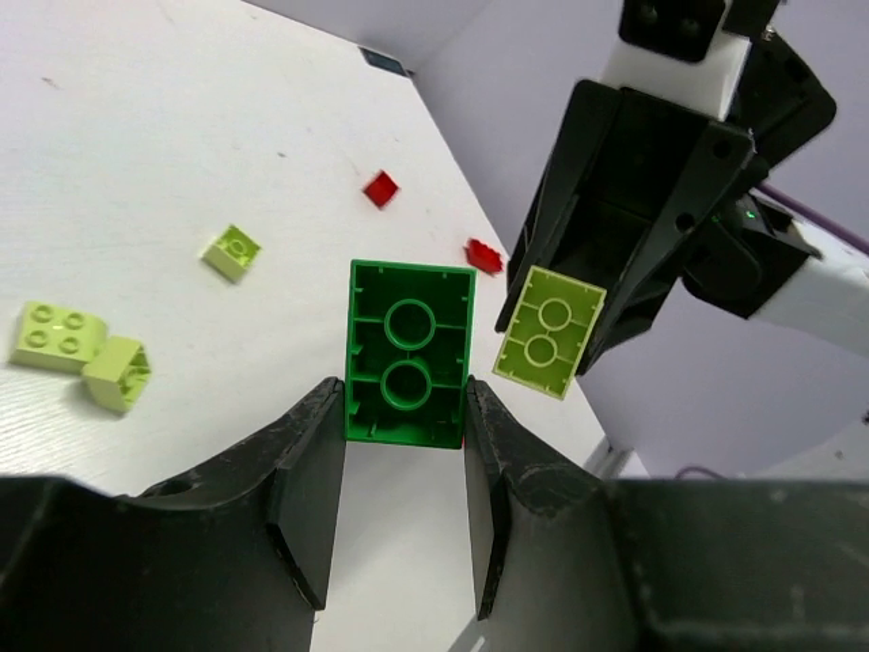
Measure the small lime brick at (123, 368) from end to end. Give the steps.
Actual size: about 4.2 cm
Endpoints: (95, 401), (142, 346)
Apparent size = sqrt((142 - 95)^2 + (401 - 346)^2) = 72 px
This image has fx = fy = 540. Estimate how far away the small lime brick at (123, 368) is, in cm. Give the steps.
Distance = focal length * actual size / apparent size = 540 * 4.2 / 72 = 31.5 cm
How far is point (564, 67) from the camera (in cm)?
81.3
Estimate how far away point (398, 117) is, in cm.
78.5
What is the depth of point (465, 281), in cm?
13.5
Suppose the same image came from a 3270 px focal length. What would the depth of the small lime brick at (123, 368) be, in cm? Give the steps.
Distance = focal length * actual size / apparent size = 3270 * 4.2 / 72 = 190.8 cm
